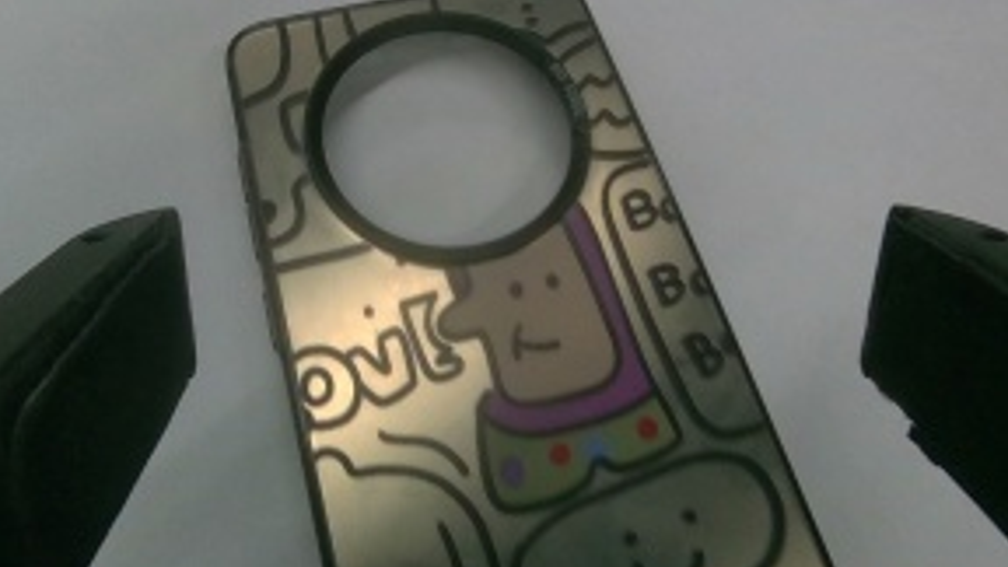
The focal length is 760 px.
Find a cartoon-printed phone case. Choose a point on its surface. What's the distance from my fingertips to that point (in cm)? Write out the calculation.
Where the fingertips would meet: pixel (513, 243), depth: about 11.4 cm
Cartoon-printed phone case: pixel (547, 467), depth: about 12.6 cm
Ahead = object depth - fingertip depth = 12.6 - 11.4 = 1.2 cm
Right of the fingertips: about 0.7 cm
Down from the fingertips: about 3.8 cm
Distance = sqrt(ahead^2 + right^2 + down^2) = sqrt(1.2^2 + 0.7^2 + 3.8^2) = 4.0 cm
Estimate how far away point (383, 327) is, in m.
0.135
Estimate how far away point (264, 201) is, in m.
0.145
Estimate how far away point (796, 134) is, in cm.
17.3
